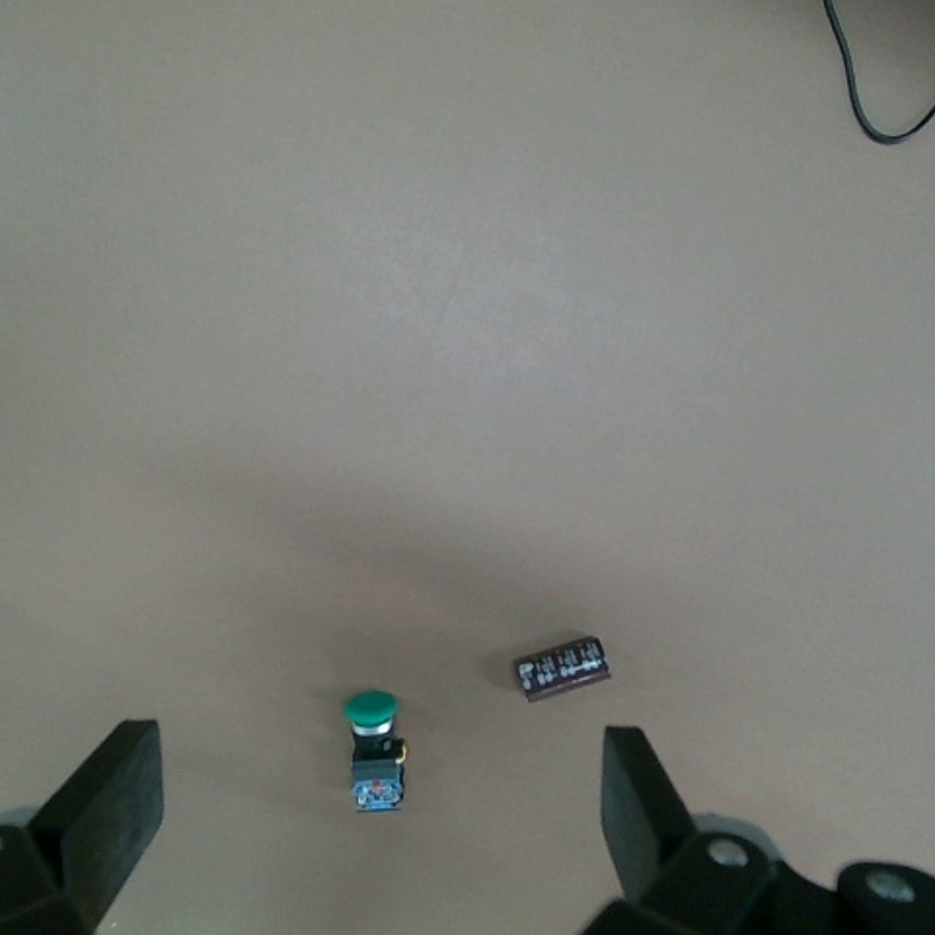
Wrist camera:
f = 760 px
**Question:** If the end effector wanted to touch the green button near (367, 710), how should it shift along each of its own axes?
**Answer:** Left 0.037 m, then down 0.151 m, then forward 0.353 m

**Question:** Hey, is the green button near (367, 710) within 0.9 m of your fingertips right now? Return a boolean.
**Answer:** True

